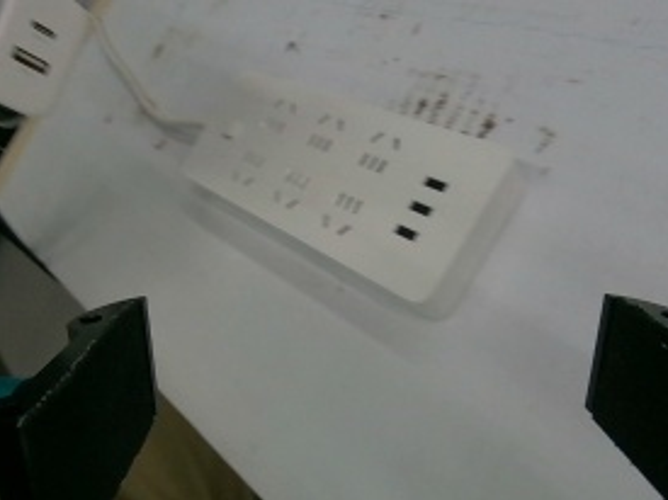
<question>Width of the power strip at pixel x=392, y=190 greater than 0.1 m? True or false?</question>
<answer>false</answer>
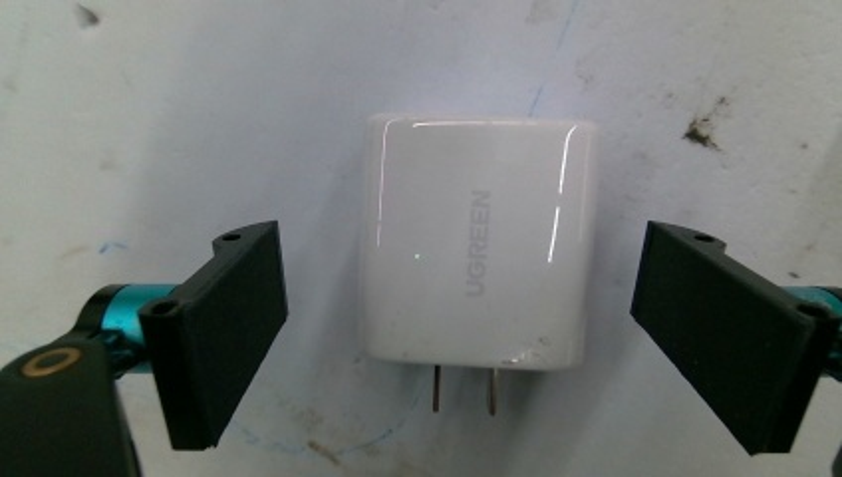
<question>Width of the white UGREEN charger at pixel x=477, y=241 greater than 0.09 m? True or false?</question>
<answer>false</answer>
